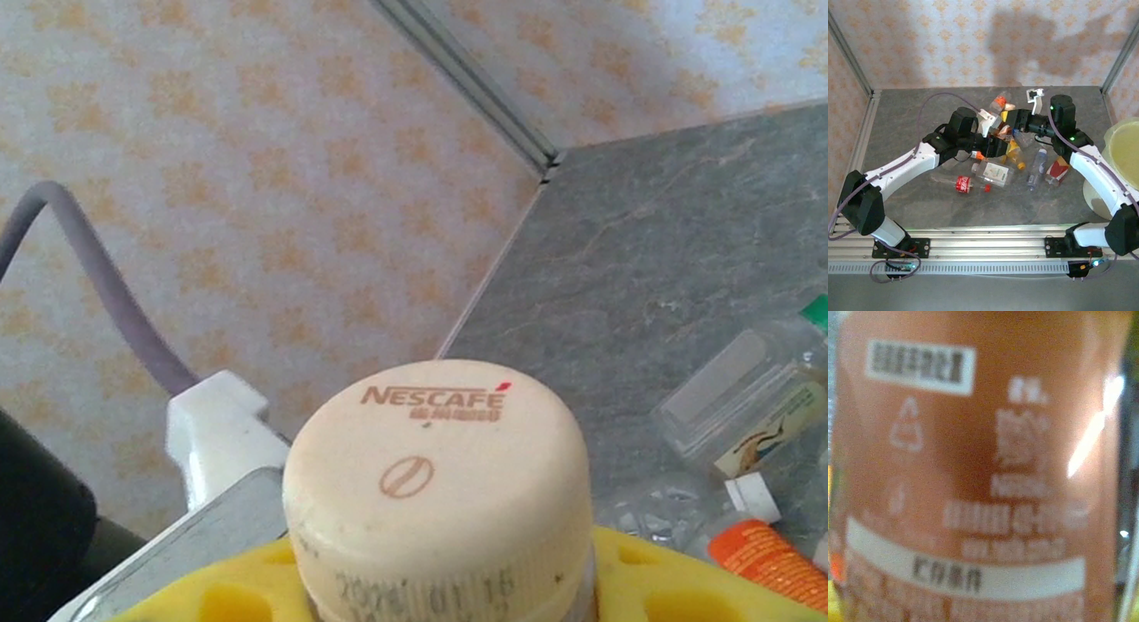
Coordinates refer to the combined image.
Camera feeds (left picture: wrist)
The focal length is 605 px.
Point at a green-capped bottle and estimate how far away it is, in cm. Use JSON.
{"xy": [773, 392], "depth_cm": 35.5}
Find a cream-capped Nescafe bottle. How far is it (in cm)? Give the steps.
Pixel: (433, 475)
Edges: (289, 536), (591, 531)
Span in pixels = sqrt((591 - 289)**2 + (536 - 531)**2) = 302 px
Physical span ~ 3.2 cm
Distance from the camera = focal length * physical span / span in pixels = 605 * 3.2 / 302 = 6.4 cm
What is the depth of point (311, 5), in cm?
70.0
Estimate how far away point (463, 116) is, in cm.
82.1
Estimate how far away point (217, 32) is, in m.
0.66
